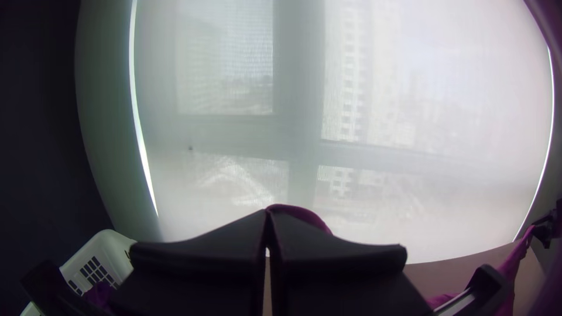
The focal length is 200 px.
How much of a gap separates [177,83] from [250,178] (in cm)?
35.3

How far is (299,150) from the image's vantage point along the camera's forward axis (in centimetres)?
51.5

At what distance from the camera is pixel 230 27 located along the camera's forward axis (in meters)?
0.43

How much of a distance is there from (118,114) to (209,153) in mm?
448

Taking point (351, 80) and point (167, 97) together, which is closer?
point (351, 80)

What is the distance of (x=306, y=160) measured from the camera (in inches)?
20.60

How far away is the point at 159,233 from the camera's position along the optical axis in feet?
2.65

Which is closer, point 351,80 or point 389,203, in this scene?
point 351,80

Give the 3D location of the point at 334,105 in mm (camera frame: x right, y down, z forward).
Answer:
(163, -136, 455)

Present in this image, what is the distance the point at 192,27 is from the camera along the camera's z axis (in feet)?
1.45

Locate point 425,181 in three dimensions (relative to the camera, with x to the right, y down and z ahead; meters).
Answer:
(0.481, 0.058, 0.470)

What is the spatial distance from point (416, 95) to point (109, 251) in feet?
3.25

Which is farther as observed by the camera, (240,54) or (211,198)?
(211,198)

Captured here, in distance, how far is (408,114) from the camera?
0.42 meters

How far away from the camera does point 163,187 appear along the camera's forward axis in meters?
0.68

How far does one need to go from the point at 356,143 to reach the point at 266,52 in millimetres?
318

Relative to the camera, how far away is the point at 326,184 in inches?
21.27
